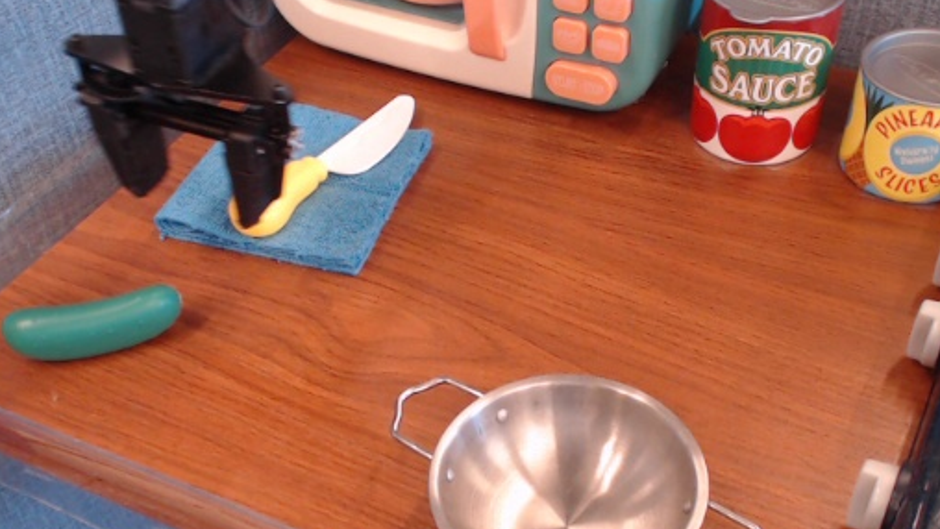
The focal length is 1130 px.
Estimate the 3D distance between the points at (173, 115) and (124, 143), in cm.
2.9
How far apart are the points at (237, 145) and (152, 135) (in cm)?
6.8
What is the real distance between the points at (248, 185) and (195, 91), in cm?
4.4
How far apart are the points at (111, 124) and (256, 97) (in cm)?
7.3
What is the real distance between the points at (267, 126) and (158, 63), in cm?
4.8
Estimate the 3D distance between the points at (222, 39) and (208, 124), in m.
0.035
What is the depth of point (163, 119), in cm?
47.2
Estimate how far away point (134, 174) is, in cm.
49.3
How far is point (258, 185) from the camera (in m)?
0.467
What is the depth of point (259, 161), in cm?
45.8
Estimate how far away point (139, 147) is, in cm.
49.2
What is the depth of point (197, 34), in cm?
43.8
